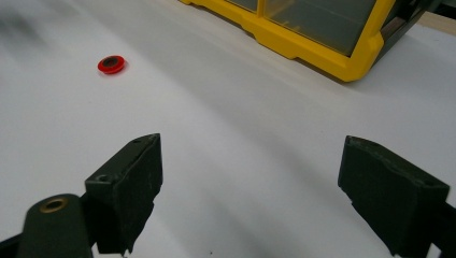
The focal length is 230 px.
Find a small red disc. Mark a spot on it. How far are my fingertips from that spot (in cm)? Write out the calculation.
Where the fingertips would meet: pixel (246, 142), depth ≈ 11.2 cm
Small red disc: pixel (111, 65), depth ≈ 26.3 cm
Ahead = object depth - fingertip depth = 26.3 - 11.2 = 15.1 cm
Right of the fingertips ≈ -14.1 cm
Down from the fingertips ≈ -7.9 cm
Distance = √(ahead² + right² + down²) = √(15.1² + (-14.1)² + (-7.9)²) = 22.1 cm
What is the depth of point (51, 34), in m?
0.317
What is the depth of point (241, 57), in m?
0.272
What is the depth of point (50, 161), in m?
0.196
